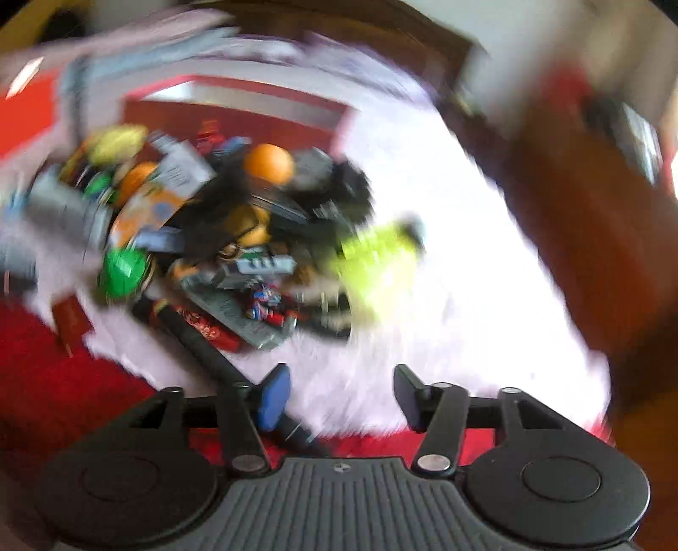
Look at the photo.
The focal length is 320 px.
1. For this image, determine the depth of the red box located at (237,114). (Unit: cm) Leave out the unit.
26.3
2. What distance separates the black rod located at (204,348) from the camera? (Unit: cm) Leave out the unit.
17.5
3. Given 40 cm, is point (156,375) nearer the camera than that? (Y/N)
Y.
